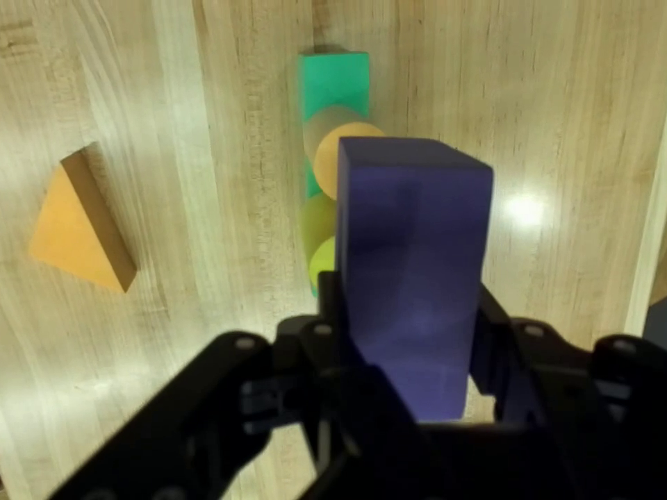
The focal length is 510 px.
**Question:** Checking: how far is the purple block at 415,277 from my camera right now? Answer in cm.
**Answer:** Approximately 14.3 cm

**Question:** how far away is the surface at 497,100 from the camera in this shot
Answer in cm.
**Answer:** Approximately 38.6 cm

**Question:** Depth-wise, how much farther is the surface at 271,267 than the orange wedge at 76,233? Answer in cm.
**Answer:** Approximately 6.9 cm

**Question:** Who is nearer to the camera, the surface at 339,354 or the surface at 502,223?
**Answer:** The surface at 339,354

**Question:** Find the depth of the surface at 458,393. Answer in cm.
**Answer:** Approximately 15.2 cm

**Question:** Could you figure out which of the surface at 358,287 and the surface at 522,276 is farther away?
**Answer:** The surface at 522,276

**Question:** Estimate the real-world distance between the surface at 339,354 and the orange wedge at 76,233. Answer in cm.
**Answer:** Approximately 29.5 cm

